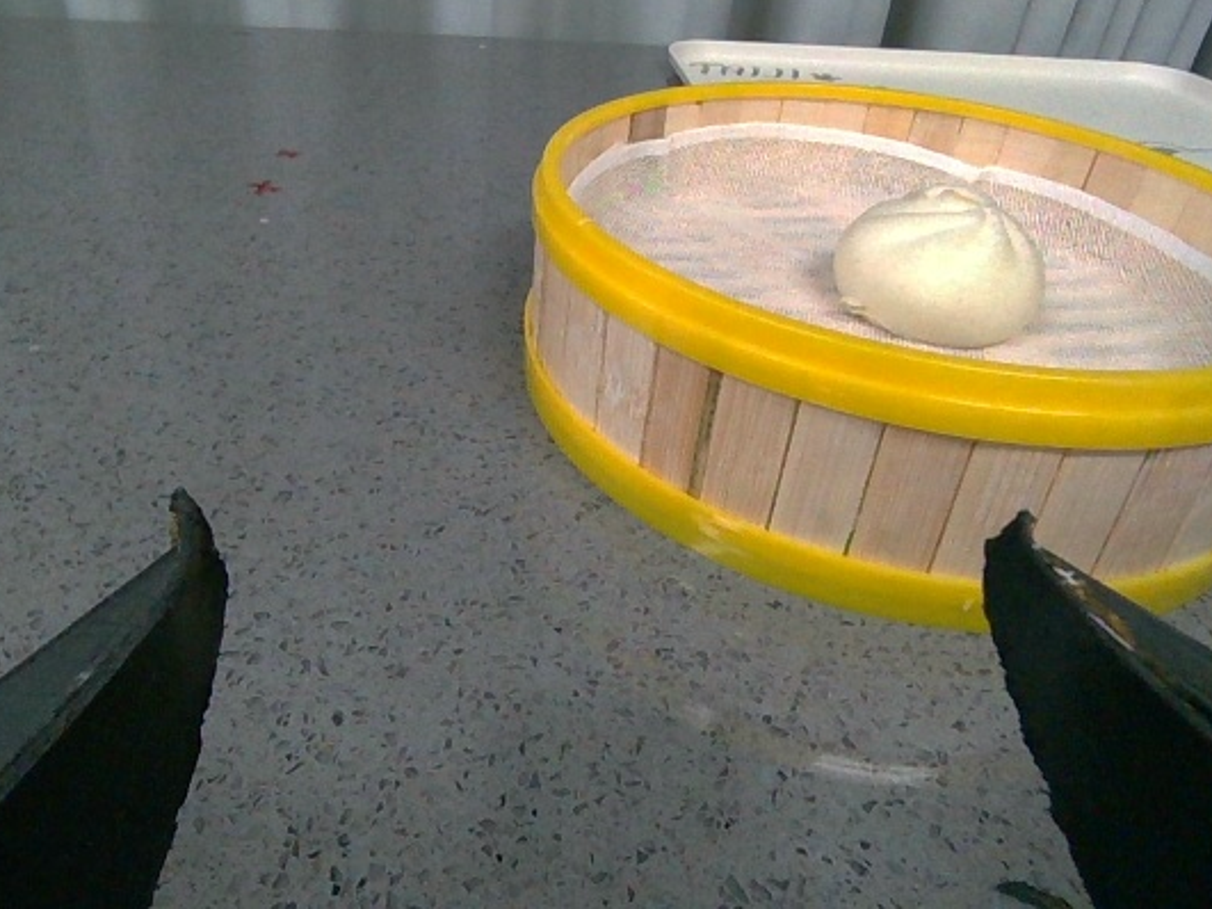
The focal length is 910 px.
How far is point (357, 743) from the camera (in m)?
0.17
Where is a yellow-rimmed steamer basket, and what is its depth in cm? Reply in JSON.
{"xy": [790, 462], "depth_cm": 19.9}
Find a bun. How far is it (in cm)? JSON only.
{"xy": [936, 268], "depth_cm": 24.9}
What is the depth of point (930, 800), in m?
0.17
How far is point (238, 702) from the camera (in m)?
0.18
